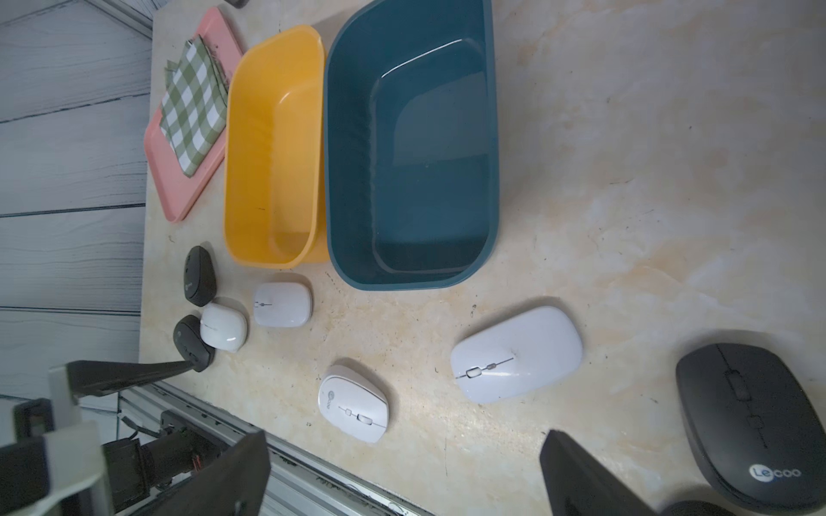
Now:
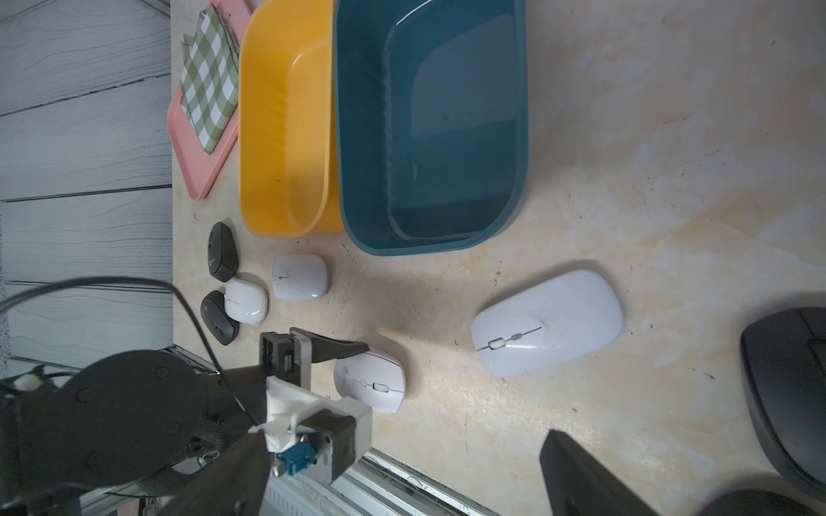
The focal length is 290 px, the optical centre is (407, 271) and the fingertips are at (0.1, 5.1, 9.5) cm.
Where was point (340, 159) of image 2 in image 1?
[328, 193]
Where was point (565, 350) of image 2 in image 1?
[534, 378]
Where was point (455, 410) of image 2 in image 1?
[435, 436]
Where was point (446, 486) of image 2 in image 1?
[426, 510]
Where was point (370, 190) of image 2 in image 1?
[356, 225]
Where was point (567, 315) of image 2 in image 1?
[536, 346]
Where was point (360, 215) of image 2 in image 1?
[346, 248]
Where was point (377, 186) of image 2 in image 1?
[362, 221]
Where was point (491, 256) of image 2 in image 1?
[468, 290]
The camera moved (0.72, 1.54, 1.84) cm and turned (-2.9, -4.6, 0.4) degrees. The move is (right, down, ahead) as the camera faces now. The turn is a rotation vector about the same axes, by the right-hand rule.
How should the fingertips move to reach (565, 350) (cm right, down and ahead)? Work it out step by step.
In image 1: (534, 378)
Lens distortion: small, but non-square pixels can throw off triangulation
Depth by eye ~ 21.0 cm
Right of the camera ~ 11.4 cm
Down from the camera ~ 5.4 cm
From the fingertips = (right, down, depth) - fingertips = (11.4, 5.4, 21.0) - (0.1, 5.1, 9.5) = (11.3, 0.3, 11.5) cm
Between the fingers? no
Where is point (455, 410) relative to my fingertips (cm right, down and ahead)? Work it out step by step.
In image 1: (435, 436)
Lens distortion: small
With the camera's turn undone = (435, 436) rotated by (2.9, 4.6, -0.4) degrees = (459, 418)
Shift in y = 418 - 410 = 8 px, too small to triangulate
Depth by eye ~ 28.3 cm
Right of the camera ~ 4.7 cm
Down from the camera ~ 12.7 cm
From the fingertips = (right, down, depth) - fingertips = (4.7, 12.7, 28.3) - (0.1, 5.1, 9.5) = (4.6, 7.6, 18.8) cm
Between the fingers? no
